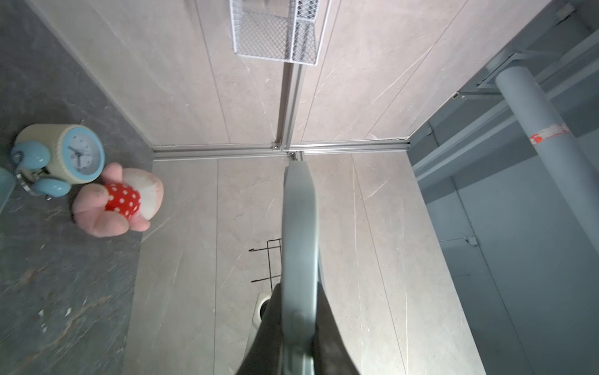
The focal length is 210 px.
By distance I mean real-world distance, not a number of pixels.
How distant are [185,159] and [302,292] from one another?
0.763 meters

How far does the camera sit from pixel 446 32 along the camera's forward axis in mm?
463

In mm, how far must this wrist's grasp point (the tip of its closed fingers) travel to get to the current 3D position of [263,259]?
581

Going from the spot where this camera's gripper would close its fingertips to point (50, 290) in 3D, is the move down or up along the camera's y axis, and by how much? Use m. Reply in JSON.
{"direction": "down", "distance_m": 0.105}

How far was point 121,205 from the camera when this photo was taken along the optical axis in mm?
383

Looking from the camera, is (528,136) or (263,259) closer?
(263,259)

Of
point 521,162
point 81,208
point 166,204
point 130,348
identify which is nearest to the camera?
point 81,208

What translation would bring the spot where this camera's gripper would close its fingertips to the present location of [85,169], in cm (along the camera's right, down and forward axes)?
(-32.8, -6.3, 22.7)

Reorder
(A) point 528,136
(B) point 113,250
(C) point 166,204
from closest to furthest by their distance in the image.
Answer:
(B) point 113,250
(C) point 166,204
(A) point 528,136

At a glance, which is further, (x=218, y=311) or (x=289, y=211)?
(x=218, y=311)

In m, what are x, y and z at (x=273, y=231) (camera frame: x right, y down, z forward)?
(-0.084, 0.160, 0.673)

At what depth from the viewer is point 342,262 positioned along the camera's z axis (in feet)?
2.193

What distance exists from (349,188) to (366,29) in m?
0.473

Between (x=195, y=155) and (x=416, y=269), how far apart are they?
32.44 inches

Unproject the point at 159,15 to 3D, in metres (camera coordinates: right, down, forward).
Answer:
(-0.241, -0.262, 0.362)

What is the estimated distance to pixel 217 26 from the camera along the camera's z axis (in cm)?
39.2

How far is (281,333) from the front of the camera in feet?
0.220

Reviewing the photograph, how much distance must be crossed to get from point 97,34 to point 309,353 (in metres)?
0.555

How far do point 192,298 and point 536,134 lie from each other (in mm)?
2058

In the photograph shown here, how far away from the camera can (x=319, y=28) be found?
420mm

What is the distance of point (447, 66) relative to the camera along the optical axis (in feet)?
1.814

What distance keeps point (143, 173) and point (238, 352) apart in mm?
478

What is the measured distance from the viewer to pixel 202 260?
61.0cm

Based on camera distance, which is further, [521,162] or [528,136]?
[521,162]

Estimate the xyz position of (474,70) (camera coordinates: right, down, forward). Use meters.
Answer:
(0.486, -0.279, 0.580)

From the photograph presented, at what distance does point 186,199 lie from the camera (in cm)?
66.8

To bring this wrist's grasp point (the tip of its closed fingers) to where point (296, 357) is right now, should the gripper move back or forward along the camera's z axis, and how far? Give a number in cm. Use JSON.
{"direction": "back", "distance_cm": 2.8}
